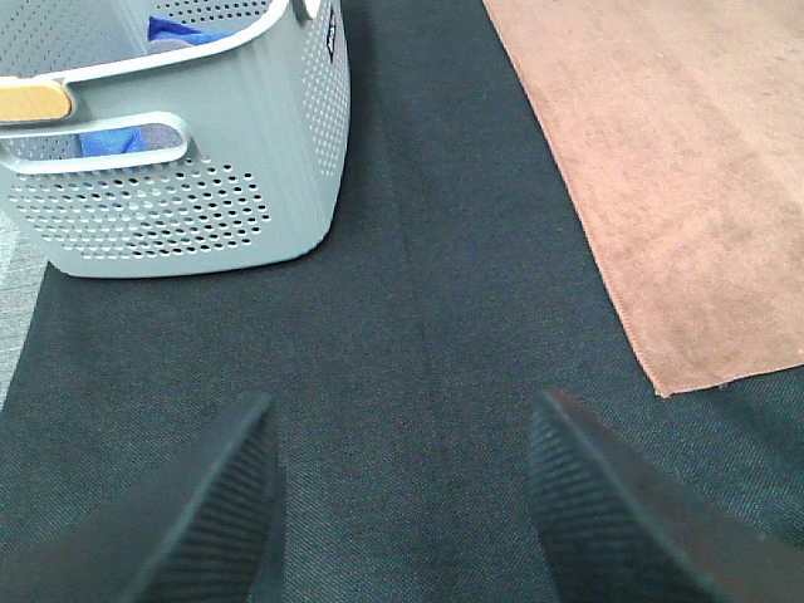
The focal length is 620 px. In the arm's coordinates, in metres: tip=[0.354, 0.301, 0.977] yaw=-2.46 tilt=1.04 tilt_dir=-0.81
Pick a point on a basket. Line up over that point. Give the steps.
Basket: pixel (253, 103)
Where the gripper would land: below the image
Error right in the image: about -0.095 m
Error up in the image: about 0.248 m
Image right, in the arm's axes = (cos(yaw), sin(yaw)) = (cos(-2.46), sin(-2.46)) = (-0.777, -0.630)
Image up, in the arm's axes = (-sin(yaw), cos(yaw)) = (0.630, -0.777)
Move = error right * image right + error up * image up = -0.095 * (-0.777, -0.630) + 0.248 * (0.630, -0.777) = (0.230, -0.133) m
Target = tip + move = (0.354, 0.301) + (0.230, -0.133) = (0.584, 0.168) m
Length of the move = sqrt(0.230^2 + (-0.133)^2) = 0.266 m
Lined up already (within 0.02 m)? 0.266 >= 0.02, so no
